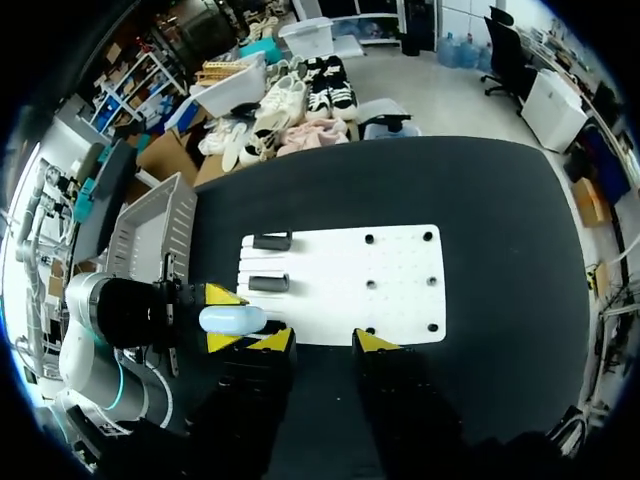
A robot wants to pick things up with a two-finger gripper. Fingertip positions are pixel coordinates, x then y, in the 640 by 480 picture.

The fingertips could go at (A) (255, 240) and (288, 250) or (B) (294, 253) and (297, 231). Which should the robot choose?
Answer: B

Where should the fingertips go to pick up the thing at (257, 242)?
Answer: [[277, 258], [279, 231]]

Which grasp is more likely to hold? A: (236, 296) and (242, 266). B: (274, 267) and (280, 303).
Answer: B

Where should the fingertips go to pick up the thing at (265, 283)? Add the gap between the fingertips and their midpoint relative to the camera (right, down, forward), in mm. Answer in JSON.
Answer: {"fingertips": [[274, 270], [274, 299]], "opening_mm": 41, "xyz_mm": [-70, 48, 289]}

